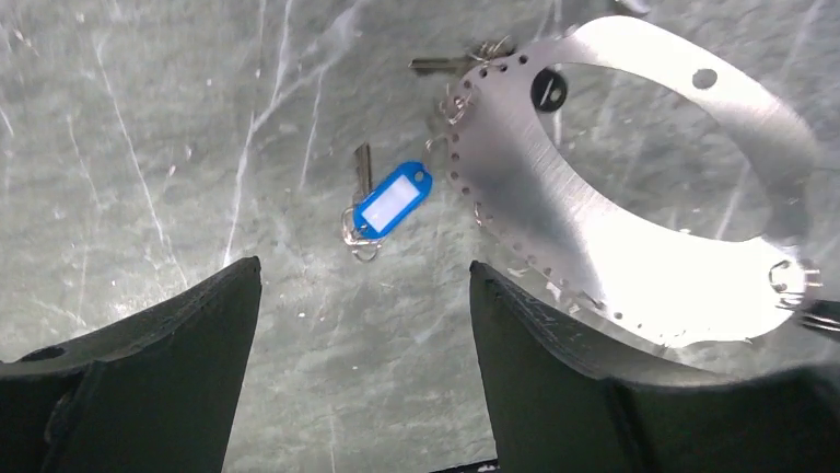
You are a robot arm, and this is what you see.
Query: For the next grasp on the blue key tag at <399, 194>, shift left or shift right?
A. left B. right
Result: B. right
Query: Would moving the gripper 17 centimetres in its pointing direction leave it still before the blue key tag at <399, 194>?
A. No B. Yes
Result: A. No
